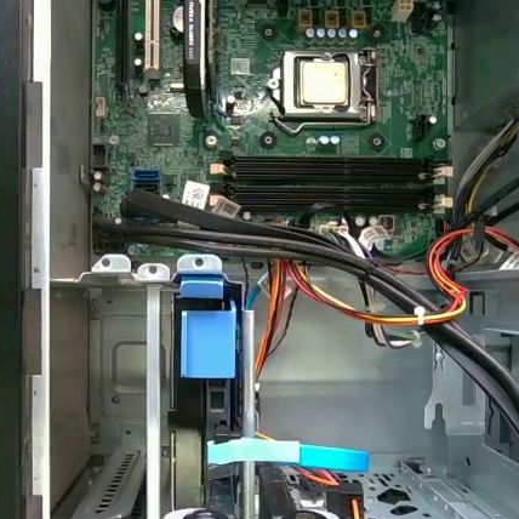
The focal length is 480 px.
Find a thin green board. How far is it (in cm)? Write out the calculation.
Location: (410, 60)
Edges: (106, 108), (446, 108)
Apparent size = 446 − 106 = 340 px
Physical size ≈ 23.7 cm
Distance = focal length × physical size / apparent size = 480 × 23.7 / 340 = 33.5 cm
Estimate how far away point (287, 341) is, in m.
0.345
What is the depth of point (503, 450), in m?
0.328
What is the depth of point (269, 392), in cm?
34.4
